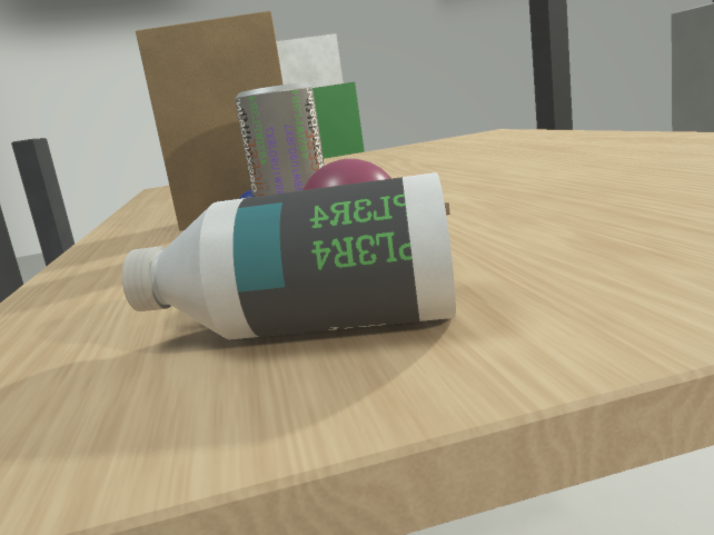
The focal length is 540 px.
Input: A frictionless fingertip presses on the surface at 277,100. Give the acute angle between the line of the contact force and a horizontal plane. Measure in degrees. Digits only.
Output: 0
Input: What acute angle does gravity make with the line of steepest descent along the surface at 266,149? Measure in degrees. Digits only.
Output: 0
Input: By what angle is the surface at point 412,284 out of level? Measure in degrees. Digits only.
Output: 80
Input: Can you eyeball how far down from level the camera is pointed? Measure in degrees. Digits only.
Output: 17
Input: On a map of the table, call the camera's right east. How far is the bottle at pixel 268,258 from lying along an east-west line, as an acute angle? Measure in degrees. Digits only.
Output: 4
